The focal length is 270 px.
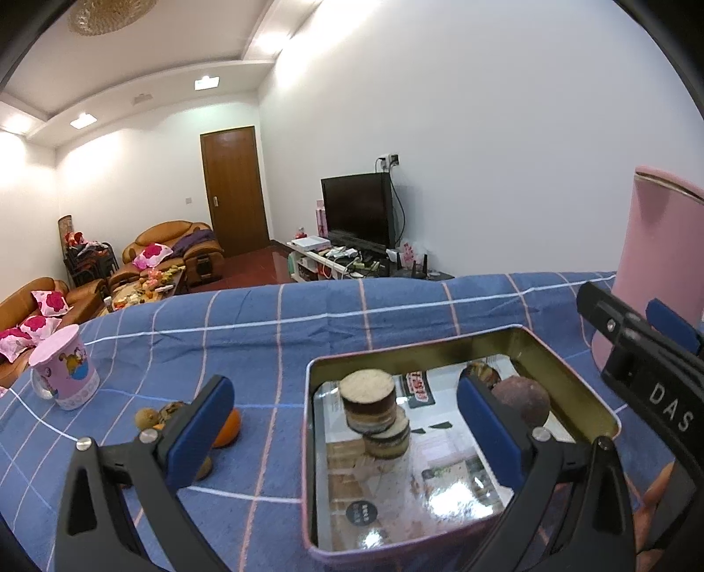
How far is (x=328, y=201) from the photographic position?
1968mm

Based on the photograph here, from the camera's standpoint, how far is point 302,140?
2408mm

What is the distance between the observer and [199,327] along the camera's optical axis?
0.918 ft

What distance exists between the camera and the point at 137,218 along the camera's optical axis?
301.3 centimetres

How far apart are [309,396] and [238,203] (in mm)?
4293

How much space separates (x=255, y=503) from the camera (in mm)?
136

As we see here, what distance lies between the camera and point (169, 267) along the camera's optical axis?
223.3 centimetres

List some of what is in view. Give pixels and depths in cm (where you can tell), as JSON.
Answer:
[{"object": "brown round fruit", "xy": [521, 398], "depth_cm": 14.0}, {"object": "tall pink kettle", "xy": [660, 273]}, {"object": "pink-rimmed metal tin", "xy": [567, 369], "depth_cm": 14.9}, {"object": "pink cartoon cup", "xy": [63, 374]}, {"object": "darker fruit", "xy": [482, 374]}]

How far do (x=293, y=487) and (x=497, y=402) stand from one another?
145 millimetres

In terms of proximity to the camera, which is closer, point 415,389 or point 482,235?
point 415,389

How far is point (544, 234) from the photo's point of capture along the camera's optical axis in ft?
2.710

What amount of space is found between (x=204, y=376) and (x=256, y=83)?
14.963 feet

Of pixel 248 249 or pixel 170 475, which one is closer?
pixel 170 475

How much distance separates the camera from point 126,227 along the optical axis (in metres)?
2.940

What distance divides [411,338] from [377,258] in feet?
4.312

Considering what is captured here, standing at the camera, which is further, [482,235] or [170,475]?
[482,235]

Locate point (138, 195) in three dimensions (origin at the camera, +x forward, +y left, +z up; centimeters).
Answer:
(291.1, 305.4, 157.4)

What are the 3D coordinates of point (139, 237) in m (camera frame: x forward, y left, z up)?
(2.865, 2.830, 0.875)
